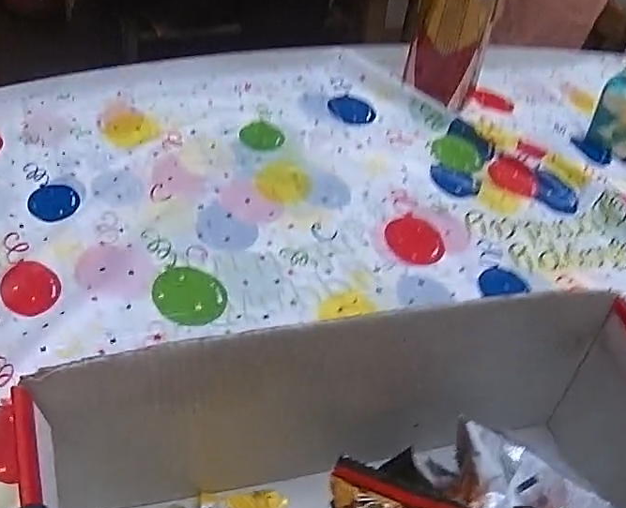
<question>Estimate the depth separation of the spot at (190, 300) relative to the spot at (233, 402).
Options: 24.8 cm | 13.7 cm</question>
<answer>13.7 cm</answer>
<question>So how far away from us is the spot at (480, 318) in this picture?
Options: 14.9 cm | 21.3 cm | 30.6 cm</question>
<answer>30.6 cm</answer>
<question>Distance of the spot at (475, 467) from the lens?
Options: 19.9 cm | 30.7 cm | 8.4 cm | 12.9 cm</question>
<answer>30.7 cm</answer>
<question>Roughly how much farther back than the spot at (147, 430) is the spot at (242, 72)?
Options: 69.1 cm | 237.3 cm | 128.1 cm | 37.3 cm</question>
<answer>37.3 cm</answer>
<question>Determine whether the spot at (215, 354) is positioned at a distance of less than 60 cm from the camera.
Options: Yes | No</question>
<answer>Yes</answer>
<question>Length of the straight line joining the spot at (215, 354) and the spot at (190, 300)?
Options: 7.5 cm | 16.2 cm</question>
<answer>16.2 cm</answer>
